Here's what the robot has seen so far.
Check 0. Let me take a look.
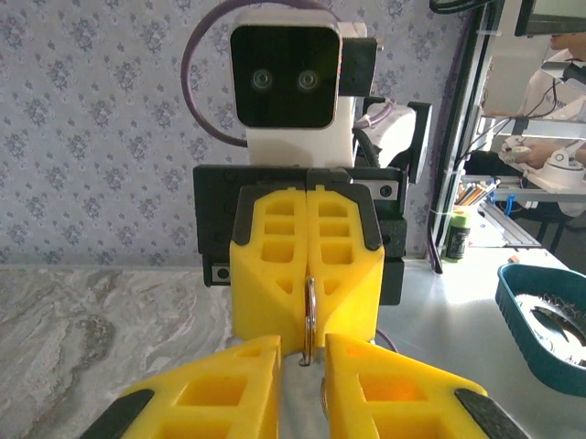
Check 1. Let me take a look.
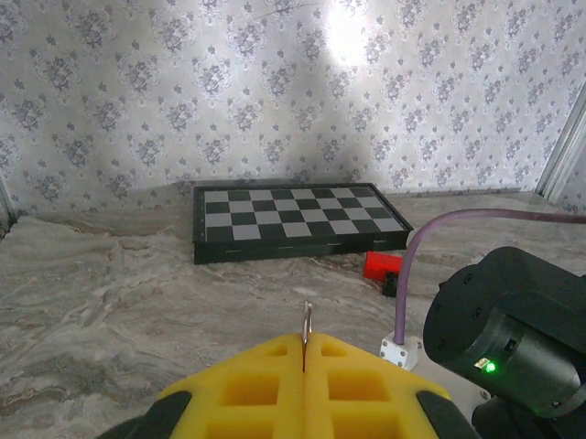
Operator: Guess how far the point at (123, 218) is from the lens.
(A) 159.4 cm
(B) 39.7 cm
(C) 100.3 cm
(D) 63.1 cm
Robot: (D)
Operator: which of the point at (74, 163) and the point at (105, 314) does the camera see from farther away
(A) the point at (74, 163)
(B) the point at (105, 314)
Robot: (A)
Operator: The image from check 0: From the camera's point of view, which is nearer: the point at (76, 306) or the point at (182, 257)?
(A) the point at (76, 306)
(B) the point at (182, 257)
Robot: (A)
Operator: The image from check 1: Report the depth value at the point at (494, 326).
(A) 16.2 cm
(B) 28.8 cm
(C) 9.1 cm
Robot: (A)
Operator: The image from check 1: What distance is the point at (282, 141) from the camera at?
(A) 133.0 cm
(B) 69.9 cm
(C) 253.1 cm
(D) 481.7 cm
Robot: (B)
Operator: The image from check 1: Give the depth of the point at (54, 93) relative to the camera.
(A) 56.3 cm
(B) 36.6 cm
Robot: (A)
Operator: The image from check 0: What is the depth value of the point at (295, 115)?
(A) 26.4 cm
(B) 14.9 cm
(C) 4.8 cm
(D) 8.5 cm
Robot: (B)
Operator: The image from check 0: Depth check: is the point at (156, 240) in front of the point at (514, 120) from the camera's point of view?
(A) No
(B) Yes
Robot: (A)
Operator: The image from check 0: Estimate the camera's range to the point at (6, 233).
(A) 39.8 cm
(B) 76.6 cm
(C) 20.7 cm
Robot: (B)
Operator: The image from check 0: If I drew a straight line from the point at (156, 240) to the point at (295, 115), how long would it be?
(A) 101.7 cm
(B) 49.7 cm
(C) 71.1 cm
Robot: (C)
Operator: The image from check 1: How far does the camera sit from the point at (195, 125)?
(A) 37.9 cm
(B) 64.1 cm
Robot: (B)
